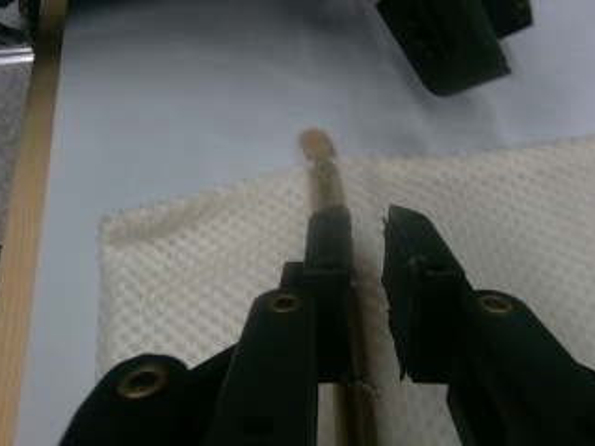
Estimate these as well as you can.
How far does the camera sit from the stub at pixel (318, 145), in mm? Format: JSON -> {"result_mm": 152}
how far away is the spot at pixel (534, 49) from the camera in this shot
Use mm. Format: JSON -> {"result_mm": 164}
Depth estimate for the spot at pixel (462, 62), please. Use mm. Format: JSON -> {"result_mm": 129}
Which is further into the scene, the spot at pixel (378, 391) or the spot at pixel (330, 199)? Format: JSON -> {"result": "spot at pixel (330, 199)"}
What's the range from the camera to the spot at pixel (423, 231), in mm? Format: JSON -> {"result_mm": 80}
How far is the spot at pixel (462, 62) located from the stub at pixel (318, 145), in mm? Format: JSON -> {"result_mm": 57}
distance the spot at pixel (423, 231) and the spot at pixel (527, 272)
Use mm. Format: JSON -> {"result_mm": 66}
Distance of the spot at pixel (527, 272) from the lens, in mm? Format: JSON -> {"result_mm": 124}
